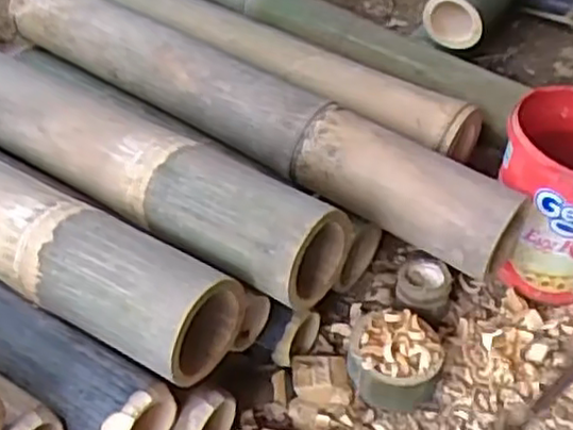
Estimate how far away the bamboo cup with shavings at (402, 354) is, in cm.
61.6
